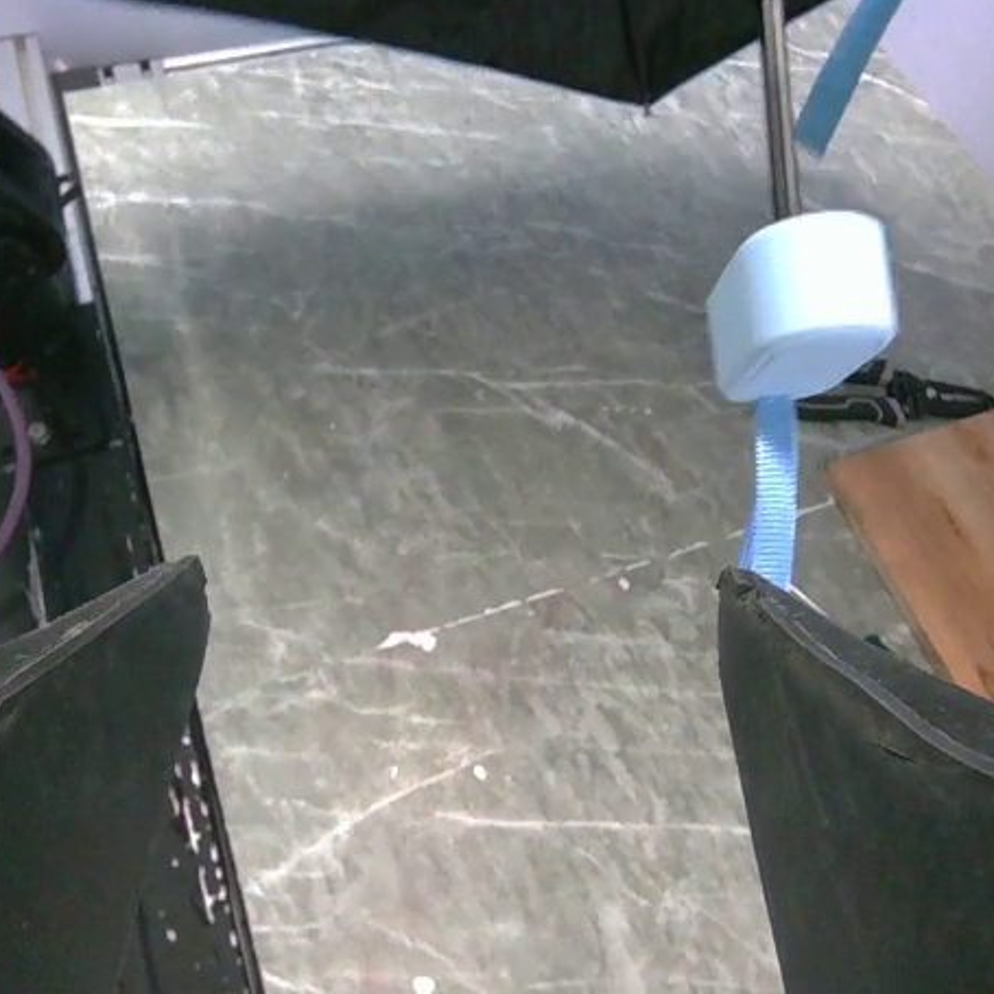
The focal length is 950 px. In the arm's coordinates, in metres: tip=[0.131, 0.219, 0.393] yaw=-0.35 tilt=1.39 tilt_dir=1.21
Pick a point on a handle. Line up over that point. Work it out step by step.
Handle: pixel (800, 306)
Spot straight below the gripper: (426, 878)
Error right in the image ≈ 0.061 m
Error up in the image ≈ 0.053 m
Image right, in the arm's axes = (cos(yaw), sin(yaw)) = (cos(-0.35), sin(-0.35)) = (0.939, -0.343)
Image up, in the arm's axes = (-sin(yaw), cos(yaw)) = (0.343, 0.939)
Move = error right × image right + error up × image up = 0.061 × (0.939, -0.343) + 0.053 × (0.343, 0.939) = (0.075, 0.029) m
Target = tip + move = (0.131, 0.219) + (0.075, 0.029) = (0.206, 0.248) m
Length of the move = √(0.075² + 0.029²) = 0.080 m
Lined up to begin with (within 0.02 m)? 0.080 ≥ 0.02, so no
